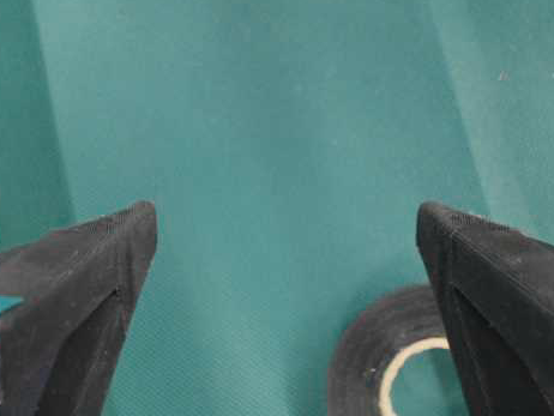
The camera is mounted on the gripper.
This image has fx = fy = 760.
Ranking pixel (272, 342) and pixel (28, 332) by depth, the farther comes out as pixel (272, 342).
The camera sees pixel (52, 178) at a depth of 0.269 meters.
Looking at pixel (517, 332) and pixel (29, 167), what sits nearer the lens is pixel (517, 332).
